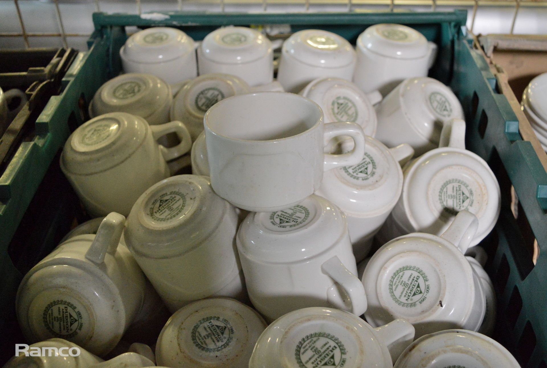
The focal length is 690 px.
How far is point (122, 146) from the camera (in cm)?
53.3
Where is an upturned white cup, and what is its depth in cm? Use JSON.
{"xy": [273, 149], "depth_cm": 42.7}
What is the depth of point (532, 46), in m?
0.715
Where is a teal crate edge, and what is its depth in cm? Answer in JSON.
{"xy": [273, 17], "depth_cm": 72.5}
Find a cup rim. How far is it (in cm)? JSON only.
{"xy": [262, 141], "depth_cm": 42.5}
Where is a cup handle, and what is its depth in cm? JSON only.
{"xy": [347, 284], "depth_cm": 44.0}
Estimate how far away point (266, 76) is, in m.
0.680
